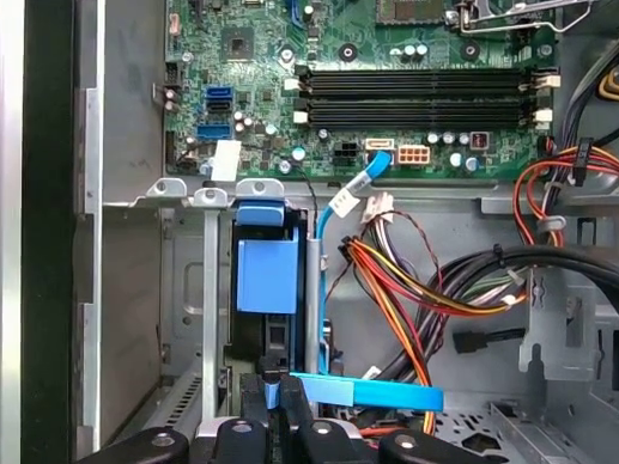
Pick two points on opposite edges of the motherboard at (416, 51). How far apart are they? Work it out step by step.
True size ≈ 24.5 cm
Edges: (167, 51), (554, 51)
Apparent size = 554 - 167 = 387 px
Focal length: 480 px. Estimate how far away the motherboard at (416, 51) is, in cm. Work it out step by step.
Depth = focal length * true size / apparent size = 480 * 24.5 / 387 = 30.4 cm
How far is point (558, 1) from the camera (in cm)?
26.9
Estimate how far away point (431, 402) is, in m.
0.160
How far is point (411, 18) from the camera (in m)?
0.299
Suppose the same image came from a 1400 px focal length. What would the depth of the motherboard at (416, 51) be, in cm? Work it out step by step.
Depth = focal length * true size / apparent size = 1400 * 24.5 / 387 = 88.6 cm
